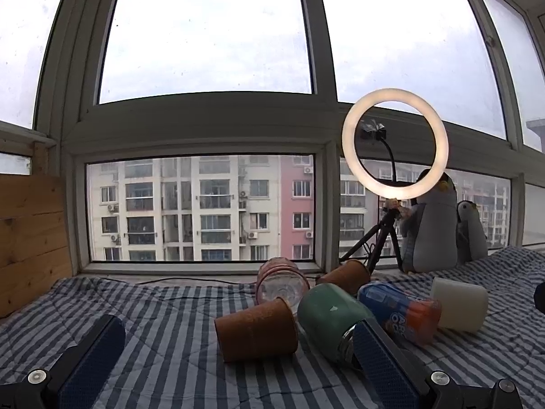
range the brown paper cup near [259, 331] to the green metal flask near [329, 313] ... 0.084 metres.
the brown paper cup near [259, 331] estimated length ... 0.086 metres.
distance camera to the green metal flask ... 0.300 metres.
